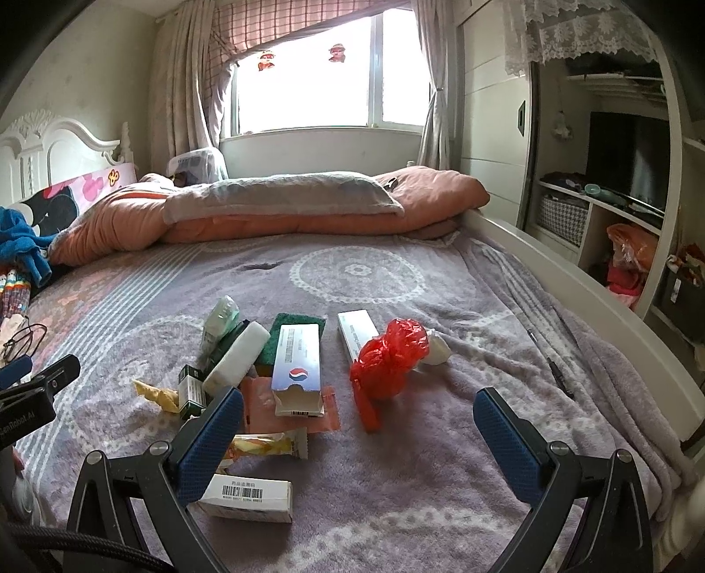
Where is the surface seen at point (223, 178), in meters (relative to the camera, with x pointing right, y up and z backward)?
(-0.886, 0.917, -1.535)

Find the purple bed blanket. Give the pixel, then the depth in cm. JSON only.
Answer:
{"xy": [441, 441], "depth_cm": 22.5}

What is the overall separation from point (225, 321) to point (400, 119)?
2137 millimetres

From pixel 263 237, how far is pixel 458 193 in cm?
58.6

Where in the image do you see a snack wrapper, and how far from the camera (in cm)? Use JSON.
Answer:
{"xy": [264, 445], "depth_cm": 20.3}

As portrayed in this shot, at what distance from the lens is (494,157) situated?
124.4 cm

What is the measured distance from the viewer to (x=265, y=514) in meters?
0.15

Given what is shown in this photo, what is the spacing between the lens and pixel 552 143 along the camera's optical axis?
34.61 inches

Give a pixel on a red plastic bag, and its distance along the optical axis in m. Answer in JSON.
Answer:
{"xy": [390, 359], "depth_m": 0.256}

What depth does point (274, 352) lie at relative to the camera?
0.30m

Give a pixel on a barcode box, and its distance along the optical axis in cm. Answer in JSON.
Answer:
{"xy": [246, 496], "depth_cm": 15.3}

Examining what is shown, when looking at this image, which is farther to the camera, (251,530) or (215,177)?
(215,177)

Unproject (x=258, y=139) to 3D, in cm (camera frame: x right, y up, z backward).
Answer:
(-70.2, 128.3, -162.6)

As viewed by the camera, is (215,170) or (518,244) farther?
(215,170)

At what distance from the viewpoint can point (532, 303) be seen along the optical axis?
1.311 ft

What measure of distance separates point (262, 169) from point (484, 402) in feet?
6.95

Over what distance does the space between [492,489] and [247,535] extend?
20.6cm

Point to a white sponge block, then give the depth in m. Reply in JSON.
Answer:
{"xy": [237, 357], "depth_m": 0.258}

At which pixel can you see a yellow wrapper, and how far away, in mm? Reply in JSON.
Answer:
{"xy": [158, 395], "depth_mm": 234}

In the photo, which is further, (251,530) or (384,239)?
(384,239)

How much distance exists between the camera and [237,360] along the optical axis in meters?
0.26

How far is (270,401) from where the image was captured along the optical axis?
244 mm

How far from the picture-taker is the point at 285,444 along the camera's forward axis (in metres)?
0.21
